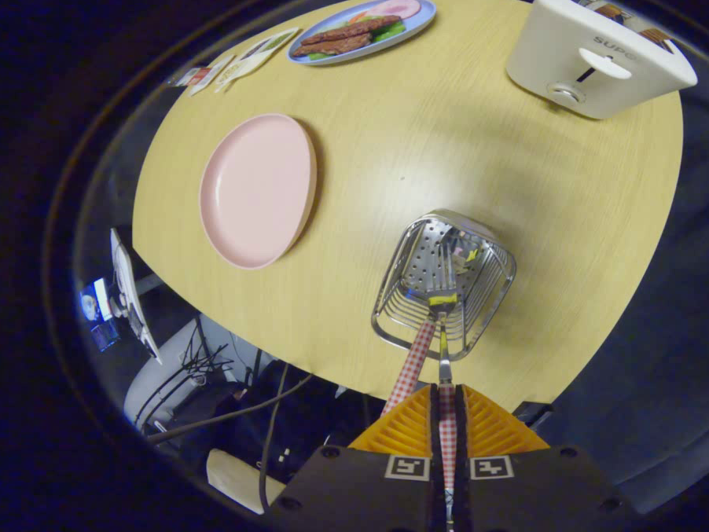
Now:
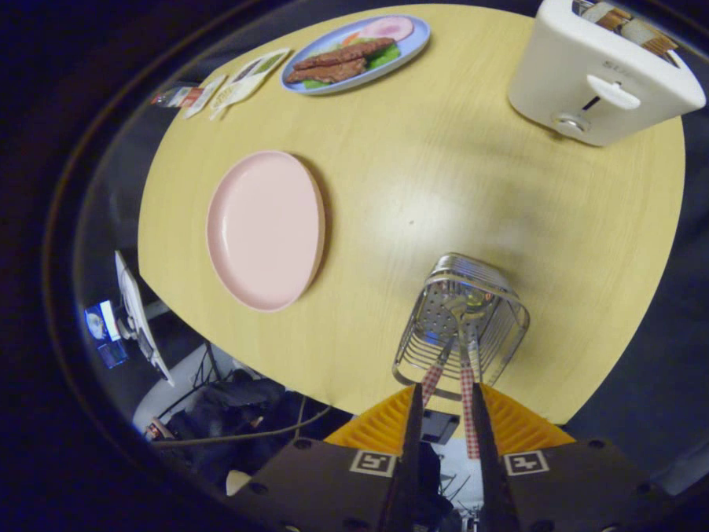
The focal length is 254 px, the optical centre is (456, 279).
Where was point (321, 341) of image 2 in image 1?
[304, 303]
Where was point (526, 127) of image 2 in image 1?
[522, 98]
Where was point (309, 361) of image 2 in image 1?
[292, 324]
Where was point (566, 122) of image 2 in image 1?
[561, 91]
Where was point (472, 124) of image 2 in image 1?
[469, 92]
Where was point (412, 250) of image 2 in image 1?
[400, 208]
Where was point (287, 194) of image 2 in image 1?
[283, 155]
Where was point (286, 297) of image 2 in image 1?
[271, 253]
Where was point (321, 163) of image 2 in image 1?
[317, 125]
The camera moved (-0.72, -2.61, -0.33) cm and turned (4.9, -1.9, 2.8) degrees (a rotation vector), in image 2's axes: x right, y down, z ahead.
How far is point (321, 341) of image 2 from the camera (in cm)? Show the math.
Match in image 1: (304, 303)
Lens distortion: too large to triangulate
Estimated depth ≈ 30.9 cm
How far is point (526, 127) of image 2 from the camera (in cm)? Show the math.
Match in image 1: (522, 98)
Lens distortion: too large to triangulate
Estimated depth ≈ 21.7 cm
